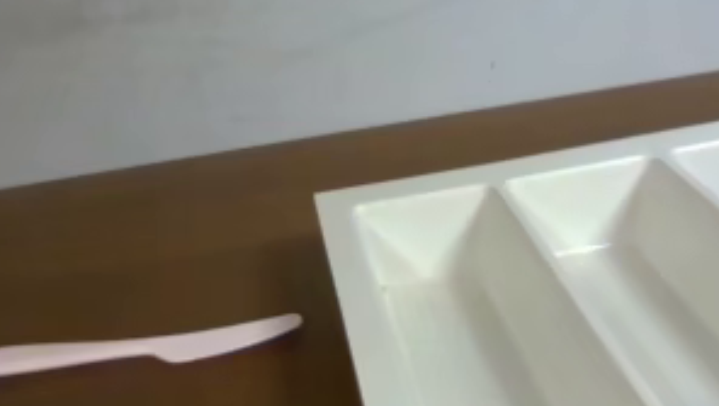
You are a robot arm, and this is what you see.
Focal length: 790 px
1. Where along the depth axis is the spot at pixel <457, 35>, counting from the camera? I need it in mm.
Around 609mm.
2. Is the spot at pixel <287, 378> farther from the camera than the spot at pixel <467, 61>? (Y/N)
N.
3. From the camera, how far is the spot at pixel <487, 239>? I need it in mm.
Around 419mm.
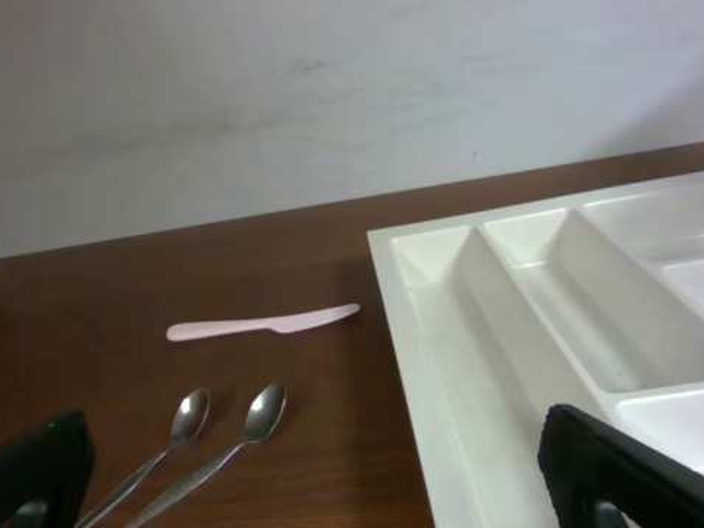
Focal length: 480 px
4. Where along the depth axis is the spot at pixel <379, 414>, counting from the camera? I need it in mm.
Around 312mm.
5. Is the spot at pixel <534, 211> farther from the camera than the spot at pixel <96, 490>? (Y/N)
Y.
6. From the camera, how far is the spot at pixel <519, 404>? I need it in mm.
Around 307mm.
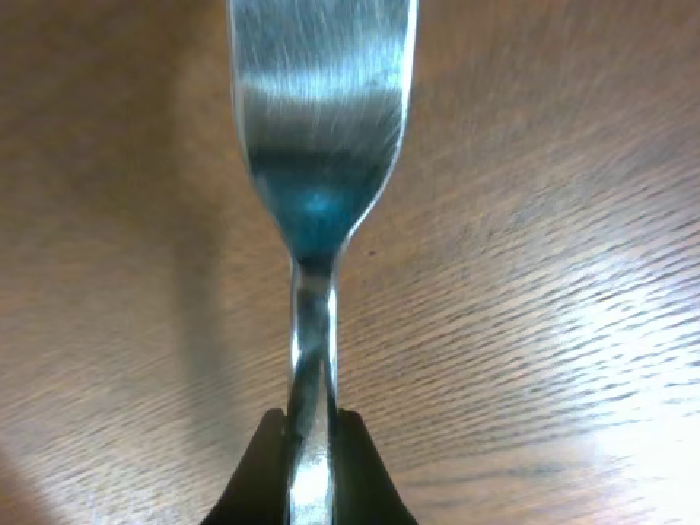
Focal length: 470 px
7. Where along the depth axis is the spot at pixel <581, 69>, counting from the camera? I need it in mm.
Around 121mm.
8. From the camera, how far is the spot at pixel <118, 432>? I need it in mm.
Around 159mm.
